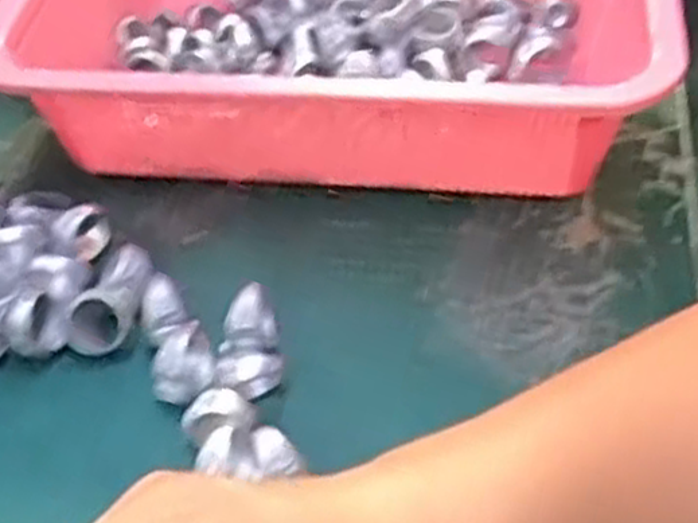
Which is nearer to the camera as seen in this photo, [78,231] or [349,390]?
[349,390]

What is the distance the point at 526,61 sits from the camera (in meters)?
0.513

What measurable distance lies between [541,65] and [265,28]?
14.6 centimetres

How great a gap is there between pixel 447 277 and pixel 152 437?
0.456ft

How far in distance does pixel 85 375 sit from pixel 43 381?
0.017 meters

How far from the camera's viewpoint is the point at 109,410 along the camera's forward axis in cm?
40.0

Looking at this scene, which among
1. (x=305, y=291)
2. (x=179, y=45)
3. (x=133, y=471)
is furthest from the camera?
(x=179, y=45)

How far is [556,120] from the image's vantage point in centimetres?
41.1

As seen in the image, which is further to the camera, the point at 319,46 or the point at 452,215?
the point at 319,46

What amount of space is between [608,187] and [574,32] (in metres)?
0.123

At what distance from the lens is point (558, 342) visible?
418mm

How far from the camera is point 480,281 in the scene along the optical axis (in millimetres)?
443

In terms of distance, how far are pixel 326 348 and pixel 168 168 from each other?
12.6 centimetres

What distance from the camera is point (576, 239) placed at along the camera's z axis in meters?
0.456

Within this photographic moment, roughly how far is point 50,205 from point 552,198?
226 millimetres

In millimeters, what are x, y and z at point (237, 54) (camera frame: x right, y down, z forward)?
(-57, -106, 525)

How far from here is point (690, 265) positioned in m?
0.443

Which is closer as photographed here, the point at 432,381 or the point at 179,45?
the point at 432,381

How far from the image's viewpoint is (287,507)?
0.772ft

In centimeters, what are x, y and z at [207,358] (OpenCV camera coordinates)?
(-5.5, 3.7, 40.8)

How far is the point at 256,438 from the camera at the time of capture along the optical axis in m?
0.366

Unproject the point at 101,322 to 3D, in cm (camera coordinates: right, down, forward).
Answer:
(-9.9, 2.4, 41.6)

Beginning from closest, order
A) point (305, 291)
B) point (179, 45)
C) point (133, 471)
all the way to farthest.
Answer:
point (133, 471) < point (305, 291) < point (179, 45)
